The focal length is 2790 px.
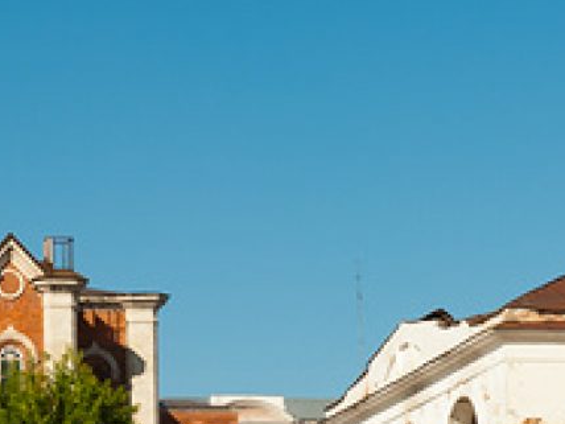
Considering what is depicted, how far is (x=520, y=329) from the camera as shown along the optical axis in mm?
37966

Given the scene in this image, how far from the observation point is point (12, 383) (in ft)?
170

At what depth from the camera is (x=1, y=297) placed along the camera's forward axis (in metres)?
69.5

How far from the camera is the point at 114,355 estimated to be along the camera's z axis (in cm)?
7134

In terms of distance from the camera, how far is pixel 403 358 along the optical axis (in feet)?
145

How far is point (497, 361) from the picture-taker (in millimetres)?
38448

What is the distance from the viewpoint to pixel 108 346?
71272mm

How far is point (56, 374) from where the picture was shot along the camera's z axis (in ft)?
168

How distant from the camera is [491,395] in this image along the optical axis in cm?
3881
